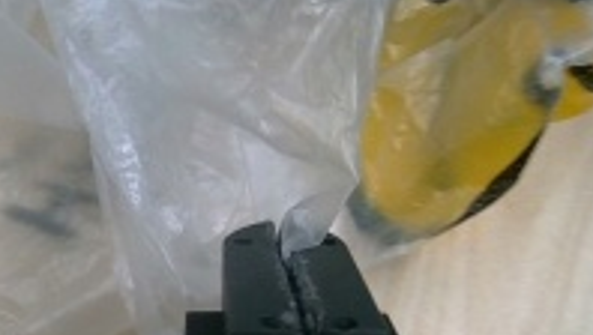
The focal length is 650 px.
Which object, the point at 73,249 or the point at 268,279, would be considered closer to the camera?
the point at 268,279

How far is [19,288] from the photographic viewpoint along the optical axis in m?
0.105

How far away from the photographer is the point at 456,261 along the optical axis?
140 mm

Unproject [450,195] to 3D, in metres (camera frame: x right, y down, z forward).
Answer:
(0.031, 0.006, 0.139)

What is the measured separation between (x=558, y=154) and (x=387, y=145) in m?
0.051

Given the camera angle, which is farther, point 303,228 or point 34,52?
point 34,52

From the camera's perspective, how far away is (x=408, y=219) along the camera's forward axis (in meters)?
0.138

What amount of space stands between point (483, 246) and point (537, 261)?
0.012 meters

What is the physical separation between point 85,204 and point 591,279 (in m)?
0.107

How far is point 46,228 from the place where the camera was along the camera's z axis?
116 mm

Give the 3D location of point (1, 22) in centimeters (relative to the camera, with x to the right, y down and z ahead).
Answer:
(-6.7, -3.3, 14.4)

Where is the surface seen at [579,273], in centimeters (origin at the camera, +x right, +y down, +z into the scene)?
(5.9, 2.3, 14.4)

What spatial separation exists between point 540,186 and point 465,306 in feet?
0.121

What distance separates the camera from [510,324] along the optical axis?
0.134 m

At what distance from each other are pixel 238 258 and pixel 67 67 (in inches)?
2.59

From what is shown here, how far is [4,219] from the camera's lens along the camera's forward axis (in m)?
0.116

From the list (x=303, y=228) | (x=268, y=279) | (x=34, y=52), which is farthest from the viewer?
(x=34, y=52)

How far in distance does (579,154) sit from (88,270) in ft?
0.381

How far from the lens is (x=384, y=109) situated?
0.137m

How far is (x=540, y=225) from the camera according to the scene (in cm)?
14.8

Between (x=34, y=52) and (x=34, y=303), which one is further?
(x=34, y=52)

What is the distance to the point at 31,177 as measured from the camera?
0.125 m

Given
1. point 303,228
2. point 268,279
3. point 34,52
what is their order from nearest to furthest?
point 268,279, point 303,228, point 34,52
